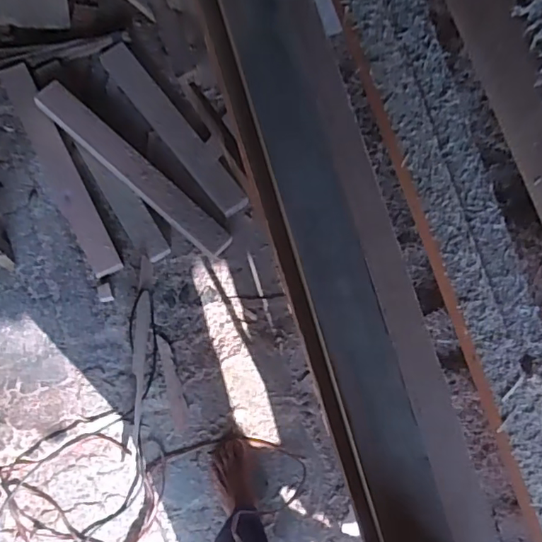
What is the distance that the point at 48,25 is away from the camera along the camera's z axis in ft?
4.952

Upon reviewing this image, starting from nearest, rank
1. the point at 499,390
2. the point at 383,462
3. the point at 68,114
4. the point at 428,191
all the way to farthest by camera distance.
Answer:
the point at 383,462 → the point at 499,390 → the point at 428,191 → the point at 68,114

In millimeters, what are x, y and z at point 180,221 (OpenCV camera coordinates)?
(-225, -98, 1359)

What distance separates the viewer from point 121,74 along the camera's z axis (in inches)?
59.40

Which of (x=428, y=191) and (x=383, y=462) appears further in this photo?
(x=428, y=191)

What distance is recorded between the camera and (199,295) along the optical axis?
4.310ft

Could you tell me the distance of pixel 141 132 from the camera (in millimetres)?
1458

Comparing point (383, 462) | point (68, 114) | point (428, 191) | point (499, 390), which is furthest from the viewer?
point (68, 114)

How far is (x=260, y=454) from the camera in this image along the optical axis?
3.860ft

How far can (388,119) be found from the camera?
0.776m

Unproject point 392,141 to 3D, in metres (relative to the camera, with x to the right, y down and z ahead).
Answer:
(0.159, -0.154, 0.774)

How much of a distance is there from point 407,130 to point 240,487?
2.615 feet

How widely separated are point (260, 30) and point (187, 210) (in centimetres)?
70.8

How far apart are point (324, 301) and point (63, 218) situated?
984 mm

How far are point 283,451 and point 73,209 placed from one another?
786 mm

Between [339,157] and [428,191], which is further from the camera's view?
[428,191]

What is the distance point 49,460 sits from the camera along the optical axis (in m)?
1.166

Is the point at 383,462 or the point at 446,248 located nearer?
the point at 383,462

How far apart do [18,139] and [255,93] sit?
991 millimetres

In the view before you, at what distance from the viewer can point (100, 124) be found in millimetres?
1430

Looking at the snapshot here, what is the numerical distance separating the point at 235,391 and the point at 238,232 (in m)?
0.393

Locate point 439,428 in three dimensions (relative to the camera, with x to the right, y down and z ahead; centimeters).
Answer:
(19.0, 18.1, 57.4)

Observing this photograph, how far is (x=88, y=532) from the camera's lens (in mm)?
1105
